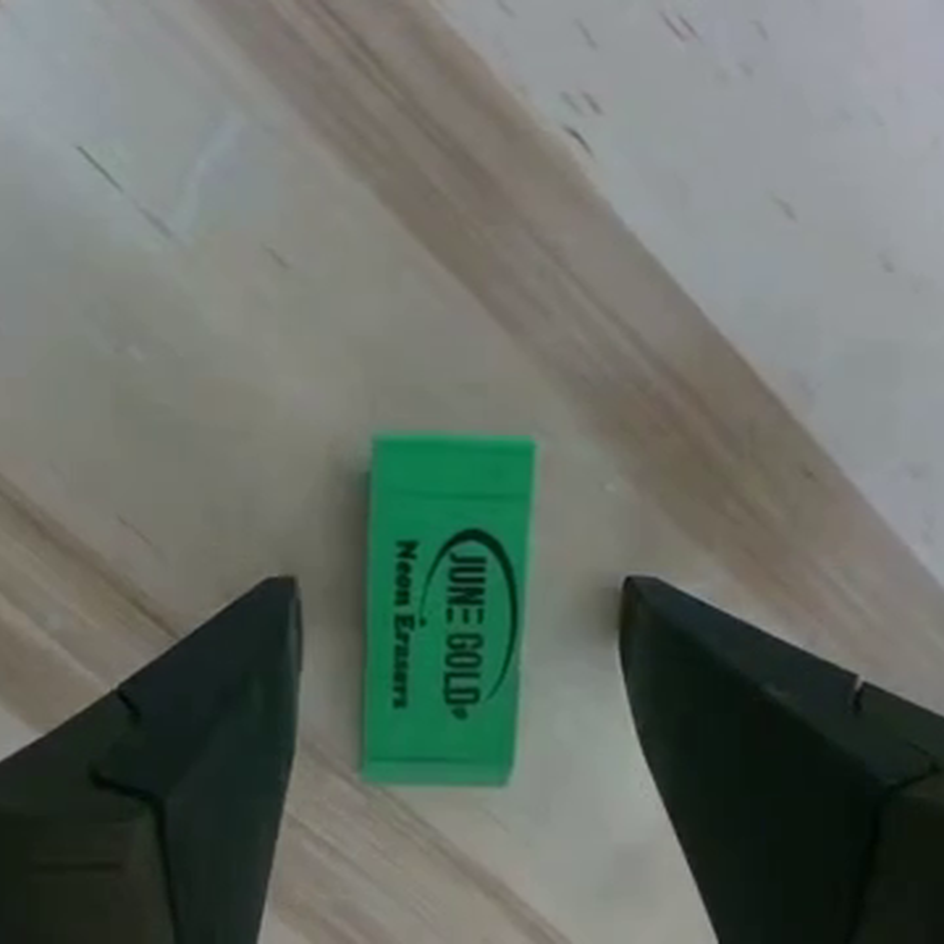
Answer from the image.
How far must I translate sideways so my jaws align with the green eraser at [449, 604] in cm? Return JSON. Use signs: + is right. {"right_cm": -0.5}
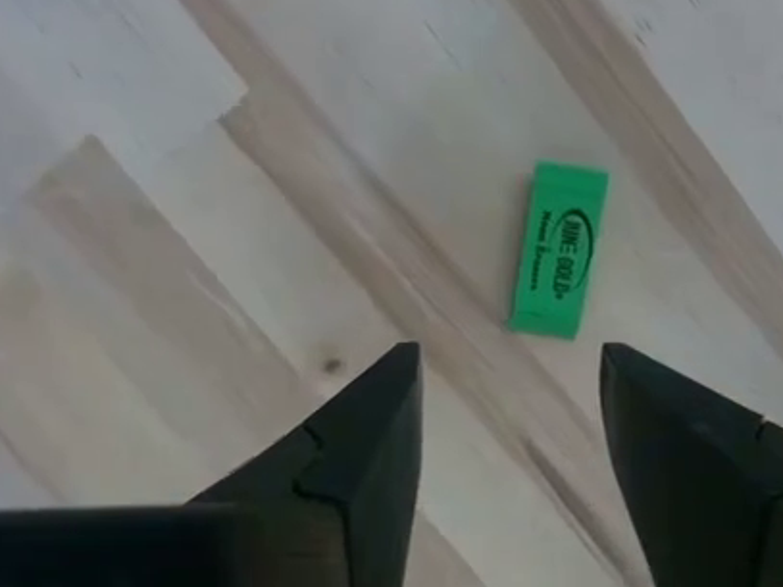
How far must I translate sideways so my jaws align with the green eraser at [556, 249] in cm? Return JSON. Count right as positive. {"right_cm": 1.3}
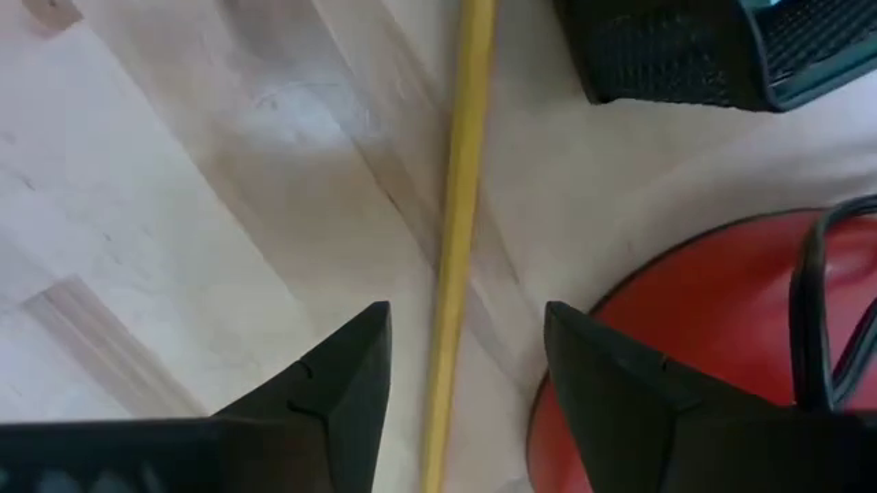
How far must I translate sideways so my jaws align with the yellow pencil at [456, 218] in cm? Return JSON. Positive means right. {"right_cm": -0.5}
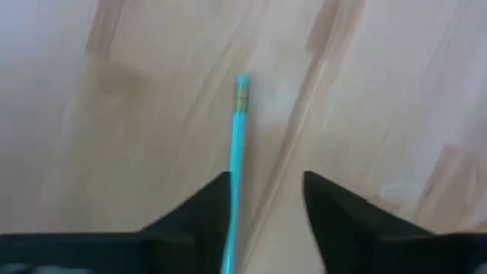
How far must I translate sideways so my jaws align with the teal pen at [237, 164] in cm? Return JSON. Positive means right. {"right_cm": -1.5}
